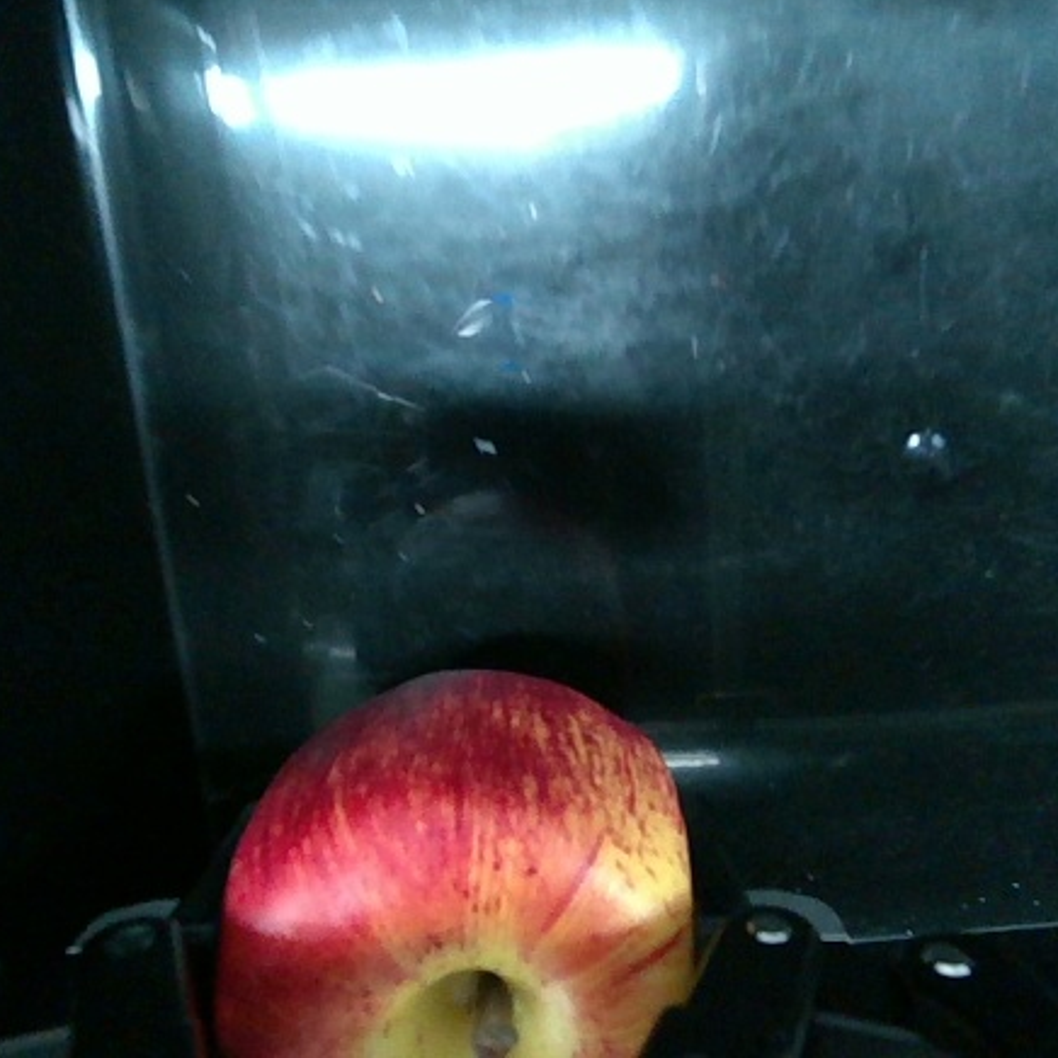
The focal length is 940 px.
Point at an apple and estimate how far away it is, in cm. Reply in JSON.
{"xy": [454, 865], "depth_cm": 11.9}
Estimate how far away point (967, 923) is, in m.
0.203
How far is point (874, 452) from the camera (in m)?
0.179
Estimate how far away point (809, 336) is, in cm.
17.3
